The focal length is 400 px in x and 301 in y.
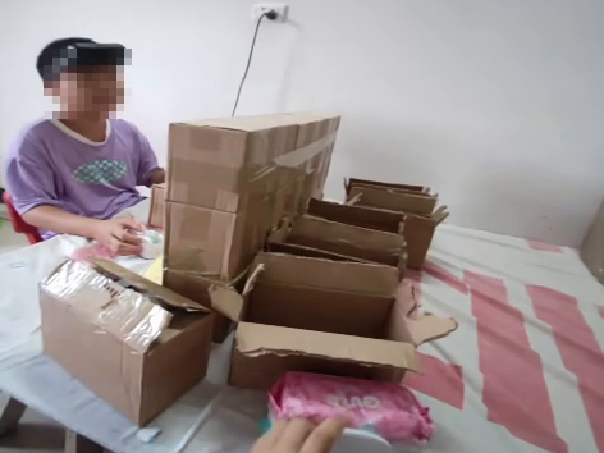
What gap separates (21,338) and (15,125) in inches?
76.39

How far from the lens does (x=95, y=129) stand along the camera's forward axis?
1.042 m

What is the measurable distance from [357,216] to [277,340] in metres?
0.511

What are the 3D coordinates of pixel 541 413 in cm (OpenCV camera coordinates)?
(31.5, 32.4, 62.3)

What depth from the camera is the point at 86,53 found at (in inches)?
36.61

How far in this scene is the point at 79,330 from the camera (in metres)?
0.486

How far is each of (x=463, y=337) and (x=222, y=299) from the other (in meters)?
0.479

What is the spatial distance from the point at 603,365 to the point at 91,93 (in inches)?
51.88

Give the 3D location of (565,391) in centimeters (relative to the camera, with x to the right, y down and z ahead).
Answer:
(37.9, 31.0, 67.8)

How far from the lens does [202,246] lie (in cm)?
55.5

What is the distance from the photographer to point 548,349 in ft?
2.545

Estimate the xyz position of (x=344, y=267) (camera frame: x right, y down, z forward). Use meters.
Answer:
(0.055, 0.070, 0.570)

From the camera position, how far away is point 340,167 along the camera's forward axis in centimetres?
128.2

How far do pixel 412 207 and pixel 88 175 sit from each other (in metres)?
0.904

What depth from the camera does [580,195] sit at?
58.07 inches

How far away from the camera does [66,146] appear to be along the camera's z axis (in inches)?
39.72

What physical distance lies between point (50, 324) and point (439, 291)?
0.742 meters

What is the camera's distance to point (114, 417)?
493mm
